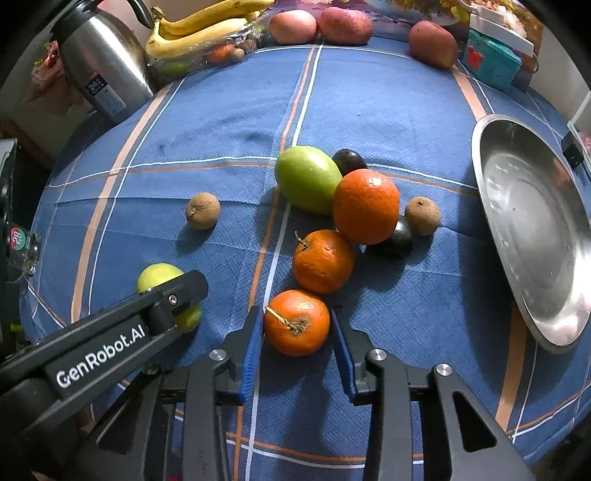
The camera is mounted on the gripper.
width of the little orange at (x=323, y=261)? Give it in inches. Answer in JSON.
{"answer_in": 1.3}

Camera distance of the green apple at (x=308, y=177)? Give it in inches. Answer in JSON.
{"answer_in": 5.0}

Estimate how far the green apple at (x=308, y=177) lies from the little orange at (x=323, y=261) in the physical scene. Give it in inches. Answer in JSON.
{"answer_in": 2.0}

